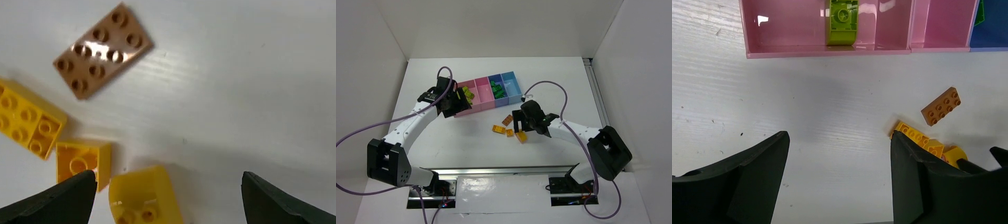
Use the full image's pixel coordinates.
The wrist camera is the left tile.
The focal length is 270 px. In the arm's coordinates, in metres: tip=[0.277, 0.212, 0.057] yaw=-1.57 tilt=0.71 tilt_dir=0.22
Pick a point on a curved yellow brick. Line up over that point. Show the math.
Curved yellow brick: at (146, 214)
Going straight down, the gripper lands at: (181, 159)
Offset right in the picture ≈ -0.015 m
Offset up in the picture ≈ -0.026 m
Picture right, in the arm's axes = (cos(yaw), sin(yaw)) = (cos(-1.57), sin(-1.57)) = (0.001, -1.000)
Picture up, in the arm's axes = (-sin(yaw), cos(yaw)) = (1.000, 0.001)
Move = offset right · picture right + offset up · picture up = -0.015 · (0.001, -1.000) + (-0.026) · (1.000, 0.001) = (-0.026, 0.015) m
Goal = tip + move = (0.277, 0.212) + (-0.026, 0.015) = (0.251, 0.227) m
Distance to move = √((-0.026)² + 0.015²) = 0.030 m
Lined up before moving (within 0.02 m)? 0.030 ≥ 0.02, so no
